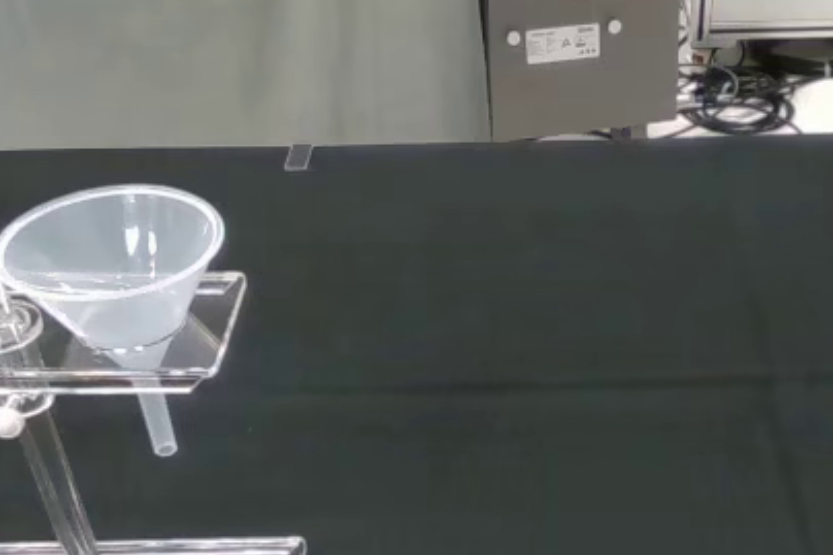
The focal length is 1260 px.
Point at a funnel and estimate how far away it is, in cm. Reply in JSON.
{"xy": [112, 258], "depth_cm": 54.3}
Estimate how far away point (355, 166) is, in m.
1.02
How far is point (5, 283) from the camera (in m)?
0.51
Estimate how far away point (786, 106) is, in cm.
225.0
